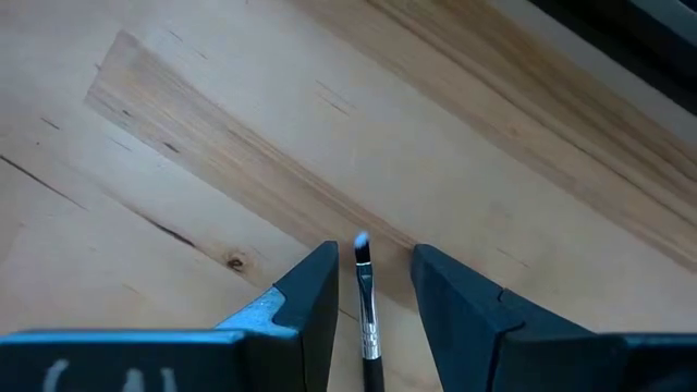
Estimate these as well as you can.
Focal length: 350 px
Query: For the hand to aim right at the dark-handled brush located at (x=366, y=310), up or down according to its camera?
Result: Move the hand down.
